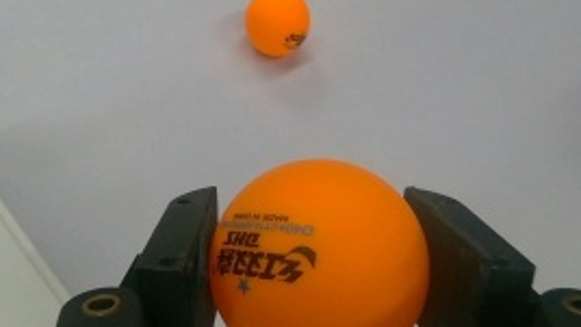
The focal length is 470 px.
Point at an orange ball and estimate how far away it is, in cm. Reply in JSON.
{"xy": [317, 263], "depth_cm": 8.1}
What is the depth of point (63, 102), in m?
0.273
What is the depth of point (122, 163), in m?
0.259
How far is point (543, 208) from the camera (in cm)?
27.6
